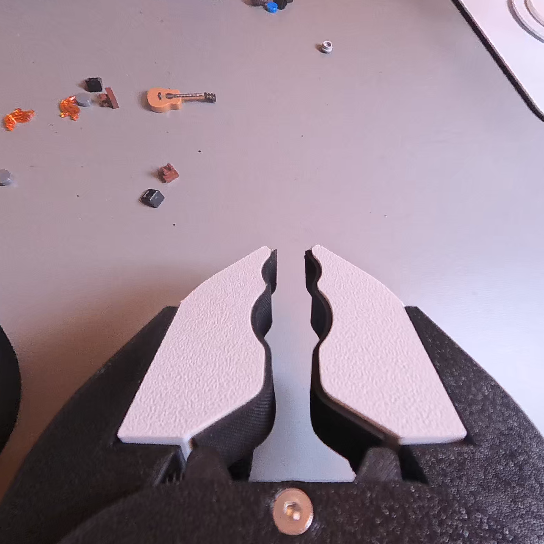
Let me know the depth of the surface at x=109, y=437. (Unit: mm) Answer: Estimated at 65 millimeters.
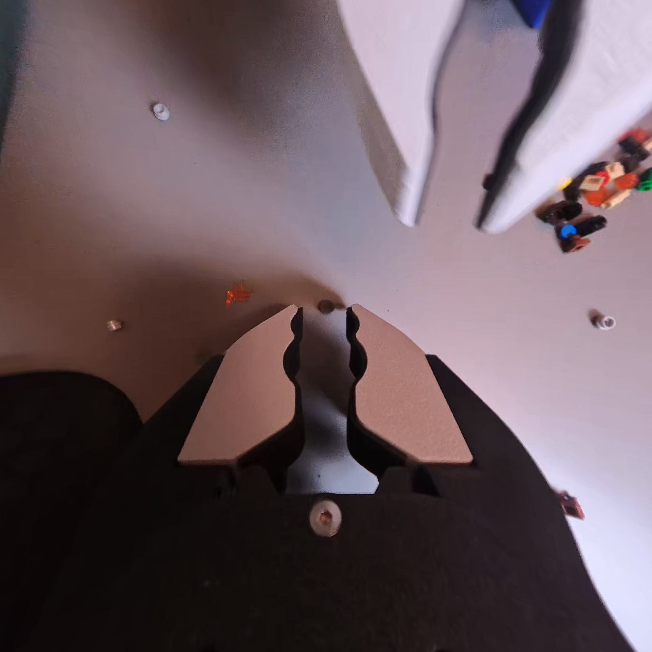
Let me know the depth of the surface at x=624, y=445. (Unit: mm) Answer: Estimated at 145 millimeters.
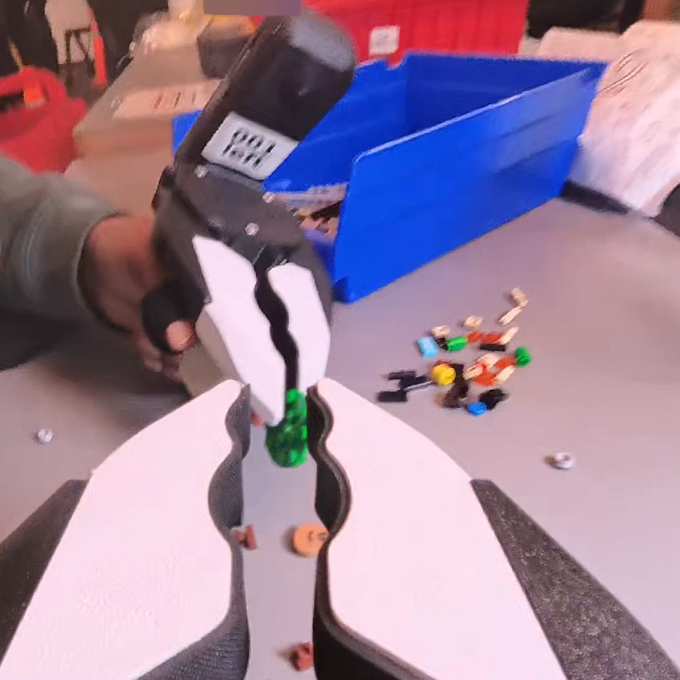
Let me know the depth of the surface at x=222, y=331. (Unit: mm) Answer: Estimated at 226 millimeters.
